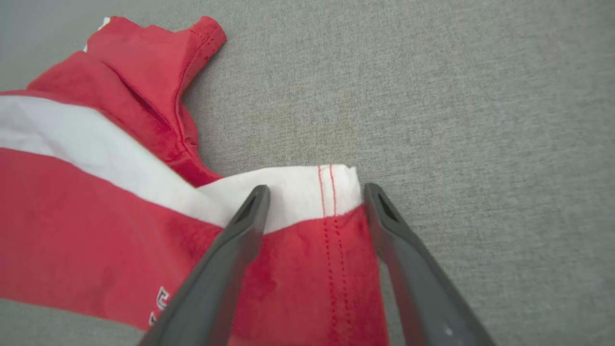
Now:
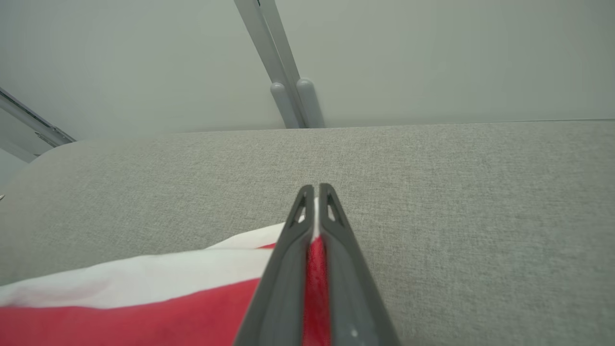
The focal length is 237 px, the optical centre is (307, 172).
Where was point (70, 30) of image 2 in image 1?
out of view
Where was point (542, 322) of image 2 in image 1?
out of view
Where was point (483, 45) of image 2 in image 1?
out of view
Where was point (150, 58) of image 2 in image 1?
out of view
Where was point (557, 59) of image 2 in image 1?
out of view
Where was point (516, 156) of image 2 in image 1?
out of view
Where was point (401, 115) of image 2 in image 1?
out of view
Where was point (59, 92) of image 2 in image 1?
out of view
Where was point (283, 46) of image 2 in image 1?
out of view
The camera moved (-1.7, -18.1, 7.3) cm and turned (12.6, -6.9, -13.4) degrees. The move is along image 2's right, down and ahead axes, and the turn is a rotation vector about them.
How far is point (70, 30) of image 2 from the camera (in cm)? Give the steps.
In image 1: out of view, so can't triangulate
Depth by eye ≈ 54.5 cm
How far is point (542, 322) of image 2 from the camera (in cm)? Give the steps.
In image 1: out of view, so can't triangulate
Depth by eye ≈ 11.4 cm
